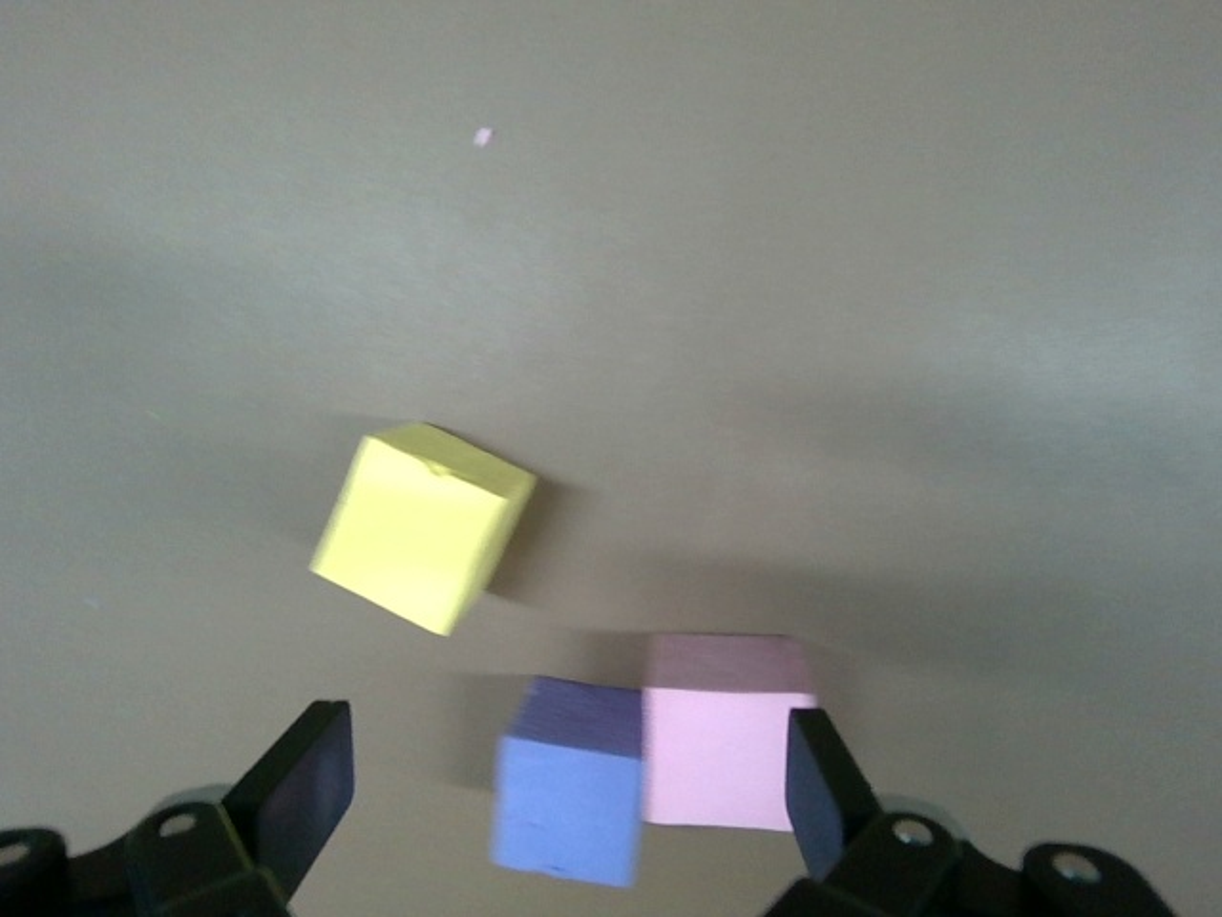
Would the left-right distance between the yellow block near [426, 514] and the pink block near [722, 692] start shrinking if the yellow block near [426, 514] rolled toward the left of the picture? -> no
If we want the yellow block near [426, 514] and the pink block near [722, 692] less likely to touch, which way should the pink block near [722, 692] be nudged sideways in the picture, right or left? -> right
